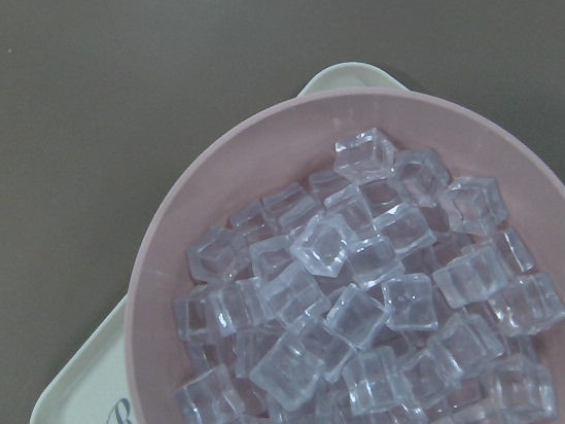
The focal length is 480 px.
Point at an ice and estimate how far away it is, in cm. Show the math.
Location: (364, 155)
Edges: (335, 162), (394, 148)
Size in pixels = sqrt((394 - 335)^2 + (162 - 148)^2) = 61 px
Physical size: about 3.1 cm
Distance = focal length * physical size / size in pixels = 480 * 3.1 / 61 = 24.4 cm
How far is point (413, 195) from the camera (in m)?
0.245
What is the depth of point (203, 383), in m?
0.219
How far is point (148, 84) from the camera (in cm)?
31.8
